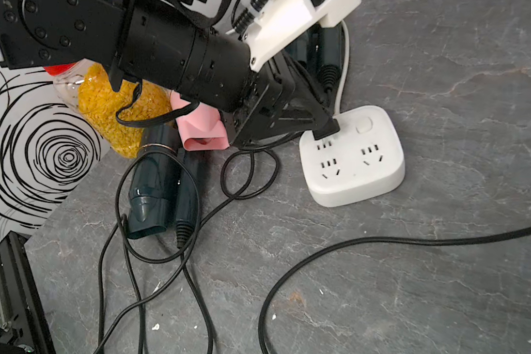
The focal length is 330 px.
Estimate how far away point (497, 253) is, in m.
0.267
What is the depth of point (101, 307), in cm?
44.6
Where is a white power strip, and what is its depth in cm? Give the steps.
Pixel: (355, 162)
Edges: (338, 114), (365, 199)
Size in the image = sqrt((365 - 338)^2 + (199 - 114)^2) = 89 px
Real size ≈ 9.8 cm
Distance from the camera = focal length * real size / size in the image = 330 * 9.8 / 89 = 36.3 cm
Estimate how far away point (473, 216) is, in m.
0.288
